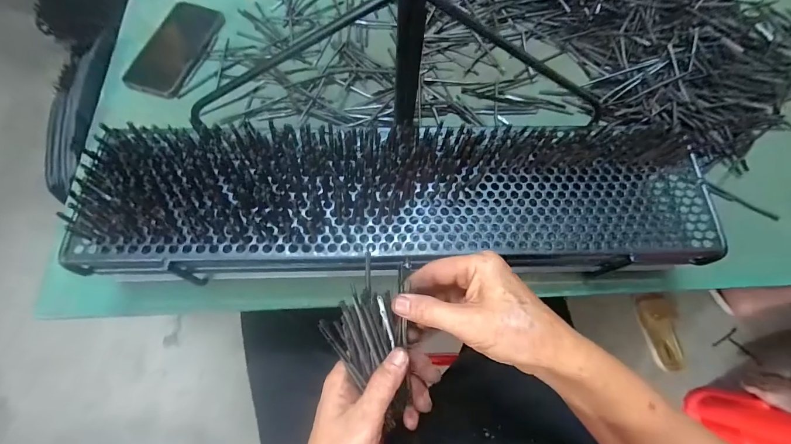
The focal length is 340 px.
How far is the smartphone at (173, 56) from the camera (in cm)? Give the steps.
Opposite edges: (208, 7), (144, 92)
Physical size across the view ≈ 15.1 cm
Size in the image = √((208 - 144)² + (92 - 7)²) = 106 px
Distance from the camera = focal length × physical size / size in the image = 340 × 15.1 / 106 = 48.4 cm
